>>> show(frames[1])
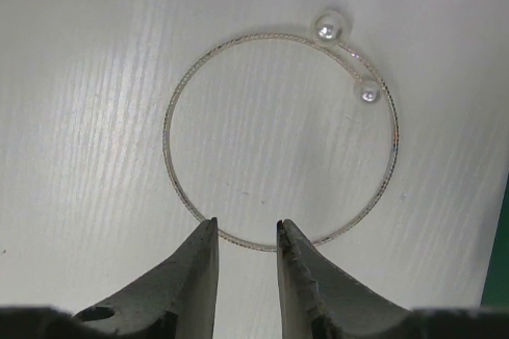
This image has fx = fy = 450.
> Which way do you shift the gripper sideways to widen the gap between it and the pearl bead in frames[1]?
left
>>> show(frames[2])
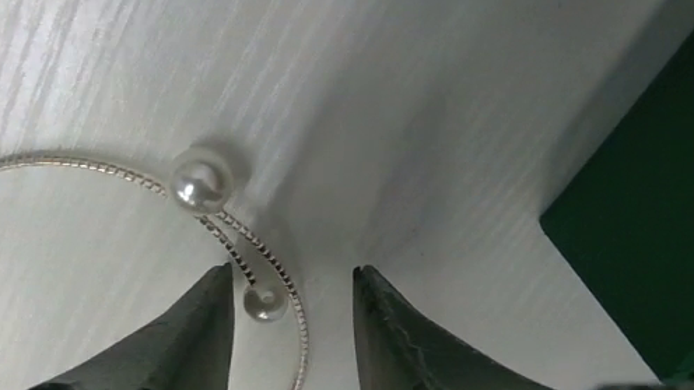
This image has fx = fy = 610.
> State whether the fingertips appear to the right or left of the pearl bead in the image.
right
